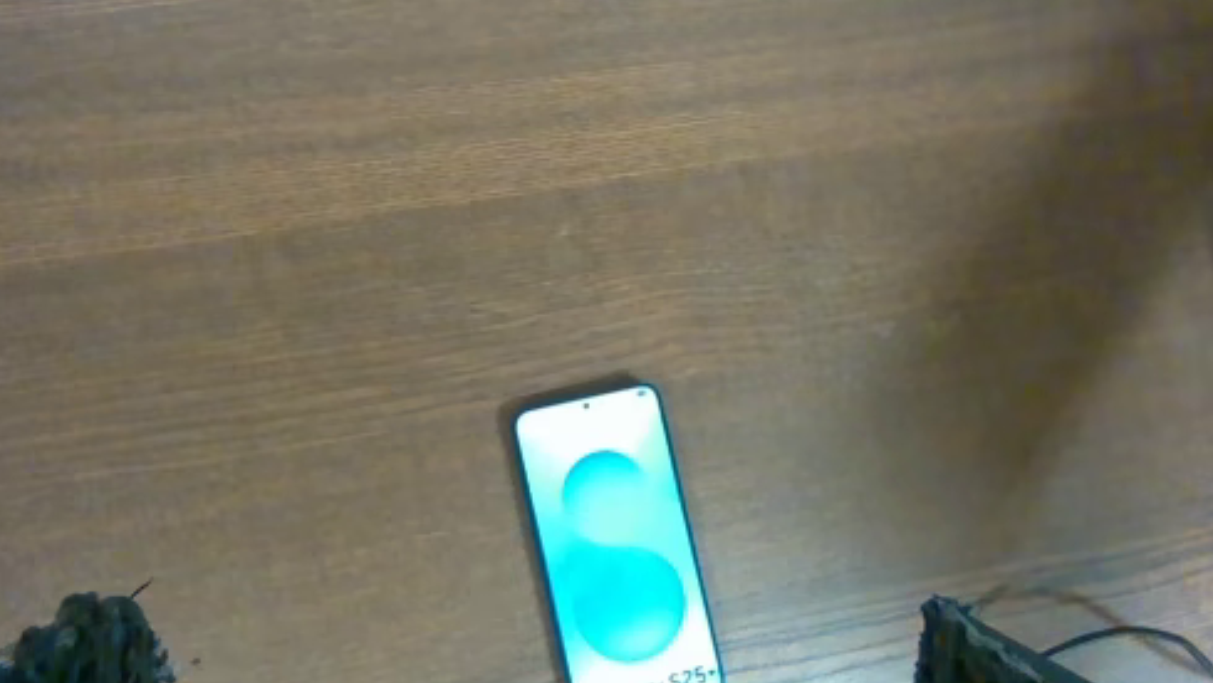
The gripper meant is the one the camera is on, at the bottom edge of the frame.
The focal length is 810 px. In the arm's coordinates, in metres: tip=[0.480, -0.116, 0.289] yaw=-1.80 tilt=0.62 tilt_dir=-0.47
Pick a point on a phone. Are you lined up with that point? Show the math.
Phone: pixel (639, 652)
Going straight down, the gripper lands at: (444, 522)
Gap right in the image ≈ 0.094 m
Gap up in the image ≈ -0.060 m
Image right, in the arm's axes = (cos(yaw), sin(yaw)) = (cos(-1.80), sin(-1.80)) = (-0.227, -0.974)
Image up, in the arm's axes = (-sin(yaw), cos(yaw)) = (0.974, -0.227)
Move = gap right * image right + gap up * image up = 0.094 * (-0.227, -0.974) + (-0.060) * (0.974, -0.227) = (-0.080, -0.078) m
New position = tip + move = (0.480, -0.116) + (-0.080, -0.078) = (0.400, -0.194) m
Length of the move = sqrt((-0.080)^2 + (-0.078)^2) = 0.112 m
Lined up (within 0.02 m)? 0.112 >= 0.02, so no
